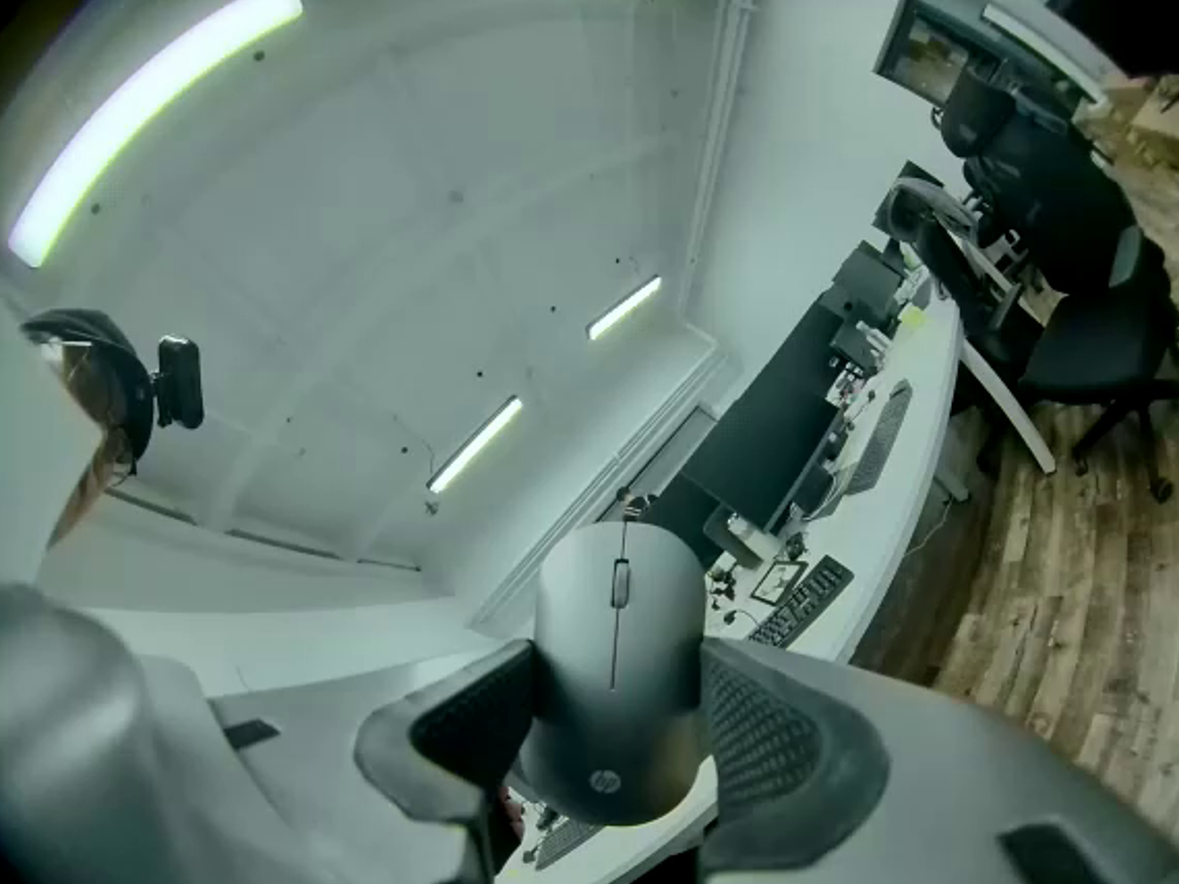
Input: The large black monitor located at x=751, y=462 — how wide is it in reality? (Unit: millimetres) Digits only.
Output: 311
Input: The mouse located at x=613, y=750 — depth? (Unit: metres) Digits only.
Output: 0.089
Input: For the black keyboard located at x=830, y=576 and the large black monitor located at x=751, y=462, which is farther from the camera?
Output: large black monitor
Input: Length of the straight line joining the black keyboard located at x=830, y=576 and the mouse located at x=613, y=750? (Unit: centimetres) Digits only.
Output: 70.2
